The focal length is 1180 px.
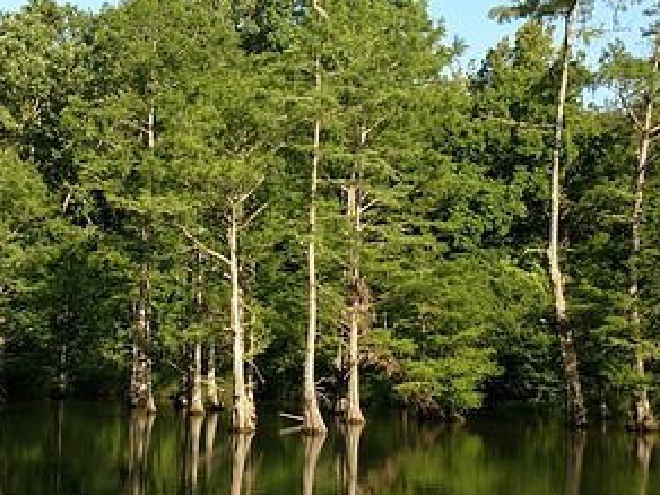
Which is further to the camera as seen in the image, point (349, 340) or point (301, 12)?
point (301, 12)

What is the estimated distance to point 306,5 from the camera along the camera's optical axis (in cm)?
7140

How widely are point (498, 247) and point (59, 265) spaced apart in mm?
22290

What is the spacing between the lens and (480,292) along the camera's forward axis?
52.0 metres

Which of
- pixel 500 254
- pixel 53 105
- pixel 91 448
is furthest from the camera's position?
pixel 53 105

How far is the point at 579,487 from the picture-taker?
99.3 ft

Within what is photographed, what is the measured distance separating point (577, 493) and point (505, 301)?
25521 mm

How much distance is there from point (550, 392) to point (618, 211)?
897 centimetres

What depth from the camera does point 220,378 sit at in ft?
189

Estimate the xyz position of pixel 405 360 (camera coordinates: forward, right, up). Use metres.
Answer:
(49.29, 3.13, -4.67)

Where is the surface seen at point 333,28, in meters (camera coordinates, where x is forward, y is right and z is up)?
(44.48, 0.13, 8.28)

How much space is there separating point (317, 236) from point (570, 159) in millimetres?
18943

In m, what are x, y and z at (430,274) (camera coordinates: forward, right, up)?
(48.74, 4.12, -1.11)

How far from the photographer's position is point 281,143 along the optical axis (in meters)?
44.7

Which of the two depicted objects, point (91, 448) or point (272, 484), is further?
point (91, 448)

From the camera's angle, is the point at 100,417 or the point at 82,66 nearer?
the point at 100,417

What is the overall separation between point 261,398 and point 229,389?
7.97 meters

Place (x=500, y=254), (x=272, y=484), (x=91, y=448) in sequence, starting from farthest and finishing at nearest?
1. (x=500, y=254)
2. (x=91, y=448)
3. (x=272, y=484)

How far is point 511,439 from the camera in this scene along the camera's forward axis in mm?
44902

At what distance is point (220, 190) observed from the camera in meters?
42.8

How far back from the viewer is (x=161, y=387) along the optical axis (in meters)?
60.9

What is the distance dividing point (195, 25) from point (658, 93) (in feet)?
74.6

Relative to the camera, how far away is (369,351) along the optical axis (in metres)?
48.8
